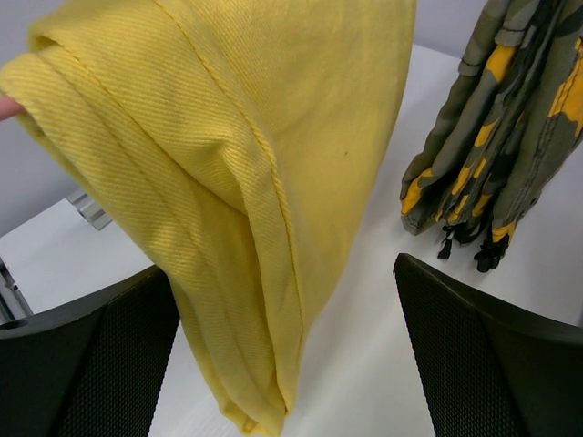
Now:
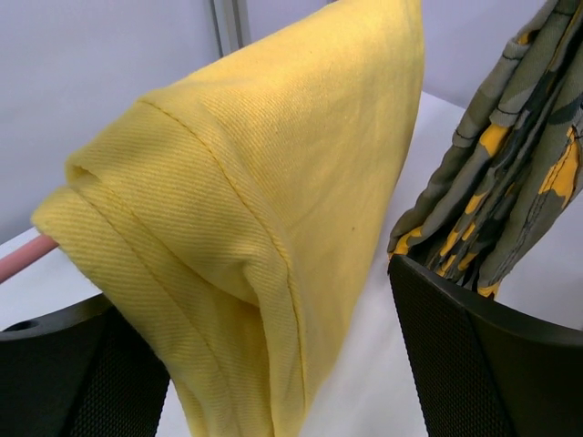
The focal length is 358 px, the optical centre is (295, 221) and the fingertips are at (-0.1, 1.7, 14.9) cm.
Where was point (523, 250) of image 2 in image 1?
[536, 184]
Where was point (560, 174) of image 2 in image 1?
[570, 94]
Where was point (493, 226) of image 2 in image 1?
[505, 161]
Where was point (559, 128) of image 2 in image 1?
[567, 40]
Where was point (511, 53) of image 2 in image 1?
out of view
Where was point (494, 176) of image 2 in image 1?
[502, 103]
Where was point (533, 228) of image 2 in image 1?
[545, 158]
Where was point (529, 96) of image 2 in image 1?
[535, 8]
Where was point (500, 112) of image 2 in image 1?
[505, 30]
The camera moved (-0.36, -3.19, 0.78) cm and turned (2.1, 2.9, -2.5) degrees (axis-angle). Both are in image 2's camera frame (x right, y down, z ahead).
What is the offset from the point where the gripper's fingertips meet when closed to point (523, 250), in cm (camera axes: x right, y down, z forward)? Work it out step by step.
Match in image 1: (536, 184)
Lens distortion: small
With the camera's turn undone = (536, 184) rotated by (-2.1, -2.9, 2.5) degrees = (511, 208)
Parallax in y = 208 - 250 = -42 px
Pixels from centre = 208 - 221 = -13 px
Depth = (focal length * move down - pixels from centre * move ahead) / parallax = (358 * (-3.19) - (-13) * 0.78) / (-42) = (-1142.02 - (-10.14)) / (-42) = -1131.88 / (-42) = 26.9 cm
Right of the camera: about 17.4 cm
Down from the camera: about 2.3 cm
Offset = (right, down, depth) - fingertips = (17.4, 2.3, 26.9) - (-0.1, 1.7, 14.9) = (17.5, 0.6, 12.0) cm
Between the fingers? no
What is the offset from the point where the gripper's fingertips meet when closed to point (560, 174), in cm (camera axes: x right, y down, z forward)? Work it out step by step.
Match in image 1: (570, 94)
Lens distortion: small
With the camera's turn undone = (570, 94) rotated by (-2.1, -2.9, 2.5) degrees = (544, 124)
Parallax in y = 124 - 174 = -50 px
Pixels from centre = 124 - 221 = -97 px
Depth = (focal length * move down - pixels from centre * move ahead) / parallax = (358 * (-3.19) - (-97) * 0.78) / (-50) = (-1142.02 - (-75.66)) / (-50) = -1066.36 / (-50) = 21.3 cm
Right of the camera: about 16.1 cm
Down from the camera: about -2.8 cm
Offset = (right, down, depth) - fingertips = (16.1, -2.8, 21.3) - (-0.1, 1.7, 14.9) = (16.2, -4.5, 6.4) cm
Between the fingers? no
